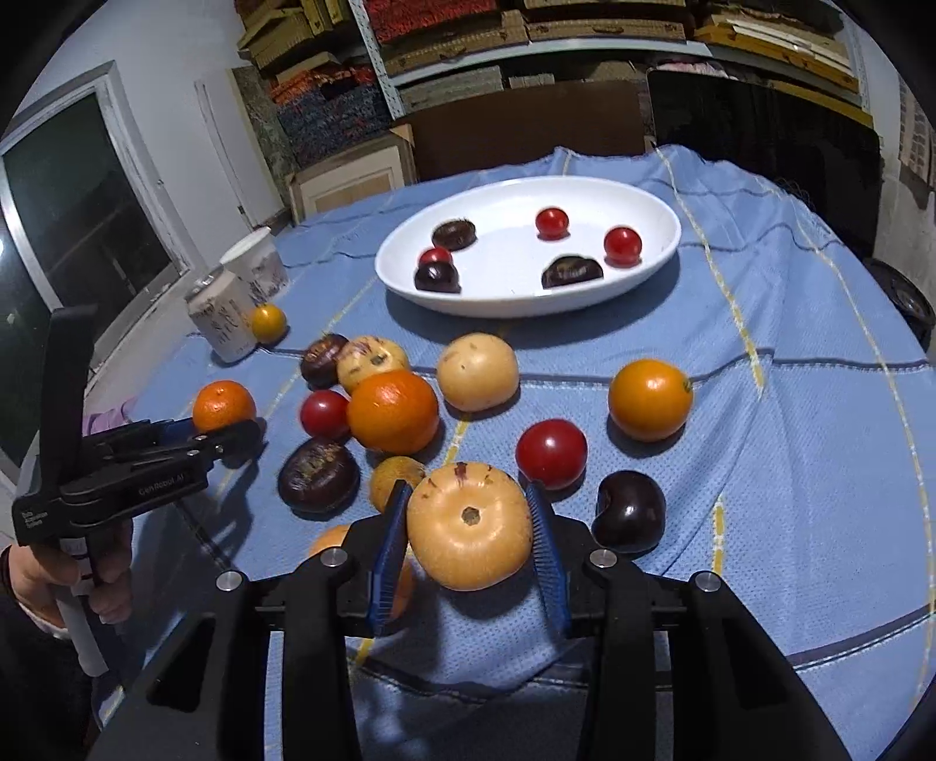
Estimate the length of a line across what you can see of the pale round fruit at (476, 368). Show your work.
Physical size ≈ 3.9 cm
Edge pixels: (465, 335), (489, 408)
Apparent size = √((489 − 465)² + (408 − 335)²) = 77 px
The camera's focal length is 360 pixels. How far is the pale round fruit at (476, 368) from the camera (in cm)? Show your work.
Distance from the camera = focal length × physical size / apparent size = 360 × 3.9 / 77 = 18.2 cm
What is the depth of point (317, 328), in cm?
30.4
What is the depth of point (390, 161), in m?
1.123
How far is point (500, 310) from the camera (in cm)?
20.6
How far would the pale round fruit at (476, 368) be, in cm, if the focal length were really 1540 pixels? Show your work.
Distance from the camera = focal length × physical size / apparent size = 1540 × 3.9 / 77 = 78.0 cm
